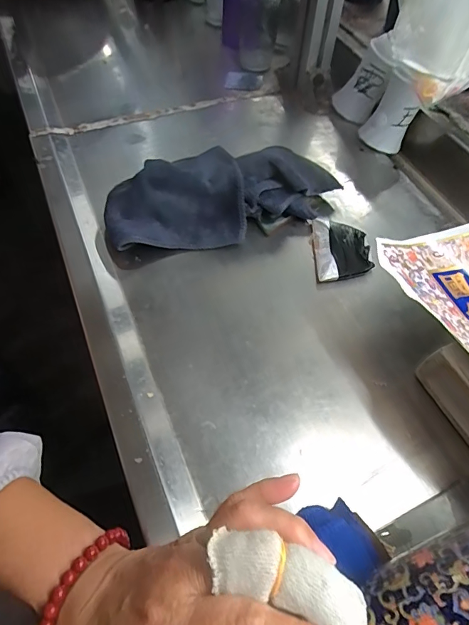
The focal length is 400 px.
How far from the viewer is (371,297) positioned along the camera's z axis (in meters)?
0.402

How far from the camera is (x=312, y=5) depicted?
506 millimetres

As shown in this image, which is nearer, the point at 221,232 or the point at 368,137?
the point at 221,232

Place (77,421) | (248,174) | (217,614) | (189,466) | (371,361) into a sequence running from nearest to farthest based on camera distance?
(217,614) → (189,466) → (371,361) → (248,174) → (77,421)

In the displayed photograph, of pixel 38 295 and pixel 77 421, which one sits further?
pixel 38 295

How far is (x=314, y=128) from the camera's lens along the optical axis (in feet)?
1.934

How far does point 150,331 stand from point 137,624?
232 mm

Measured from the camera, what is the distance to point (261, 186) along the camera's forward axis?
42.8cm

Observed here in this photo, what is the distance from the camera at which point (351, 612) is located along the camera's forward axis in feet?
0.548

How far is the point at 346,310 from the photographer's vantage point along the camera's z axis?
1.298ft

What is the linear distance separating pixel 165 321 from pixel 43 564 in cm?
20.8

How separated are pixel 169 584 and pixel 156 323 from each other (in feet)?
0.751

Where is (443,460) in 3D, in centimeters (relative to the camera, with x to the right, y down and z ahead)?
(16.9, 11.9, 32.5)

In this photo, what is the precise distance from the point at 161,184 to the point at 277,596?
1.191 feet

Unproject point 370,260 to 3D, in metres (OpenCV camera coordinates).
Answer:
(0.142, -0.055, 0.420)

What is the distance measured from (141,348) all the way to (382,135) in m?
0.419

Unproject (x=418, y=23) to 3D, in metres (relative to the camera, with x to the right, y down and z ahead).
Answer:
(0.128, -0.201, 0.280)

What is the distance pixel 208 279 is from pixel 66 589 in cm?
26.9

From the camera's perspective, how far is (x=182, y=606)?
17.0 cm

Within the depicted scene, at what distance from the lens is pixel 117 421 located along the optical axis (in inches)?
12.41

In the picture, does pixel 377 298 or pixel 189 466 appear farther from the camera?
pixel 377 298

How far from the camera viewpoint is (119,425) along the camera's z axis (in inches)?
12.37

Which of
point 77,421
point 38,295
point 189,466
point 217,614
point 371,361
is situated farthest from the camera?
point 38,295
